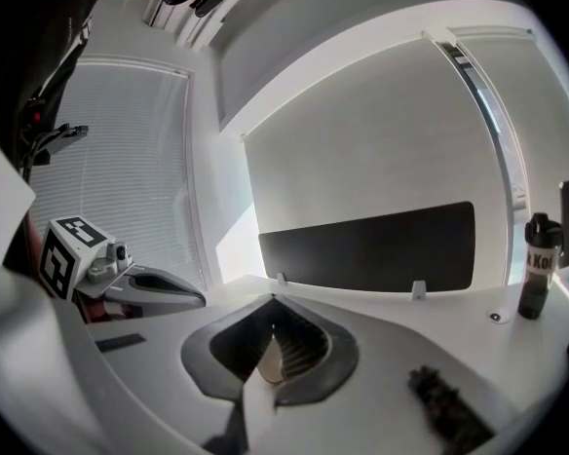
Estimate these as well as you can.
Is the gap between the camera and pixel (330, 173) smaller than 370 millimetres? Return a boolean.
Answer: false
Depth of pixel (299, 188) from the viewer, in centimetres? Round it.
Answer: It's 76 centimetres away.
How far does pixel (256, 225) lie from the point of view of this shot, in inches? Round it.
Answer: Roughly 41 inches from the viewpoint.
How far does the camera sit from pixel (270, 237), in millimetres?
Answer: The depth is 671 millimetres.
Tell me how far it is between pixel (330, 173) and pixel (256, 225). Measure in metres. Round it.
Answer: It's about 0.61 metres.
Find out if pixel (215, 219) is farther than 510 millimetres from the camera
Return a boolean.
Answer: true
